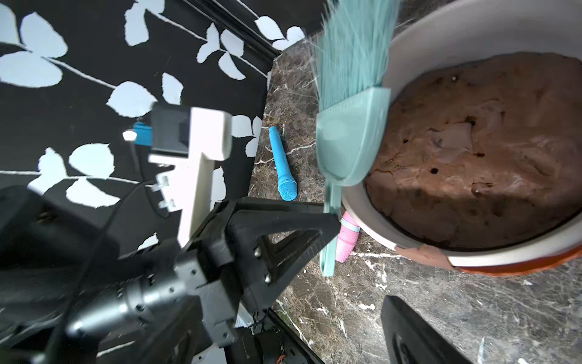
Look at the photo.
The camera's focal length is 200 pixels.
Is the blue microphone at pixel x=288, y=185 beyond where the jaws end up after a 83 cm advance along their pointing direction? No.
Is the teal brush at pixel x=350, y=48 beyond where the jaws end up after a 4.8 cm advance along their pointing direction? Yes.
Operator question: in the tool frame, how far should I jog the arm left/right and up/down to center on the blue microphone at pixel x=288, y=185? 0.4 cm to the left, then 13.1 cm down.
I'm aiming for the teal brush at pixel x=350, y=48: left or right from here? Right.
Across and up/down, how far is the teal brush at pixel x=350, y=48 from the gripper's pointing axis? 3.8 cm to the right, then 10.3 cm up.
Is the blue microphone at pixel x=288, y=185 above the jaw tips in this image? Yes.
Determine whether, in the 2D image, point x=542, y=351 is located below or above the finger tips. Below.
